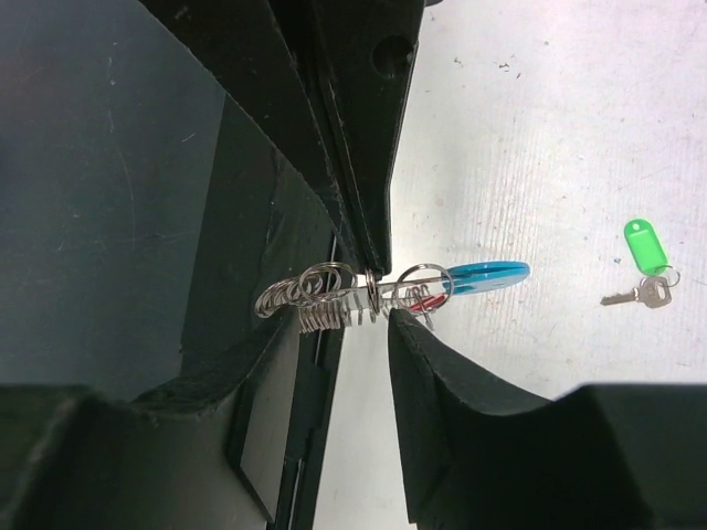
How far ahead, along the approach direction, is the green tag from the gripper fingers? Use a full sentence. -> Projected onto the approach axis, the distance from the fingertips to the green tag comes to 15.1 centimeters.
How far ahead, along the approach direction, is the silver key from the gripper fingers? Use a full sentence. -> Projected onto the approach axis, the distance from the fingertips to the silver key comes to 12.9 centimeters.
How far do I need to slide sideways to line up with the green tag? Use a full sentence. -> I need to move sideways to line up with the green tag, and the move is 25.3 centimeters right.
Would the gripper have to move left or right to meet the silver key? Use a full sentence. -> With the gripper as reference, the silver key sits to the right.
